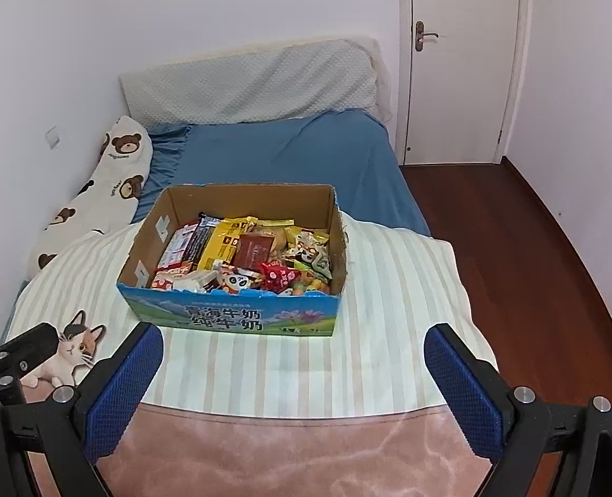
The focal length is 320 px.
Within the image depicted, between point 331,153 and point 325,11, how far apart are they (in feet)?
2.76

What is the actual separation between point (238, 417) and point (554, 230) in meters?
2.07

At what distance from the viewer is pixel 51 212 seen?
1.06m

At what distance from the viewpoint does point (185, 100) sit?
1.64 metres

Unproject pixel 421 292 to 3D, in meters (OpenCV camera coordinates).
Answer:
(0.203, 0.078, 0.537)

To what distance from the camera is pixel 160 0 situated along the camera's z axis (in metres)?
1.24

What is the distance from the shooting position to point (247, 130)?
1.63m

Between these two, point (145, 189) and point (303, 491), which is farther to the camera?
point (145, 189)

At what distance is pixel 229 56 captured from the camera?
58.76 inches

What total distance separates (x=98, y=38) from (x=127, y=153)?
0.77 meters

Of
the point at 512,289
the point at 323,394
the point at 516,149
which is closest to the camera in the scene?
the point at 323,394

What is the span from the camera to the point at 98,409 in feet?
0.21

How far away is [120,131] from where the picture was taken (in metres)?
1.43

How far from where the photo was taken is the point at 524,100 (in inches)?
63.22

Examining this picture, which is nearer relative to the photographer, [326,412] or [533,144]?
[326,412]

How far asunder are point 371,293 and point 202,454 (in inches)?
14.93

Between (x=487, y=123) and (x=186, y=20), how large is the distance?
6.713 ft

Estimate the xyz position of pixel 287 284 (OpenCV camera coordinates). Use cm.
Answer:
(-2.9, 5.6, 49.9)

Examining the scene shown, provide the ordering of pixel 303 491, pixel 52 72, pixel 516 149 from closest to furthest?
pixel 303 491
pixel 52 72
pixel 516 149

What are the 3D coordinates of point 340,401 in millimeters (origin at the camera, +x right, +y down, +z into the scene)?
(52, 223, 430)

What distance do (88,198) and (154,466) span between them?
1.26 meters

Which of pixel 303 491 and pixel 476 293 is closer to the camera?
pixel 303 491

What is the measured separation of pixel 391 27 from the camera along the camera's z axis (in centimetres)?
144.2
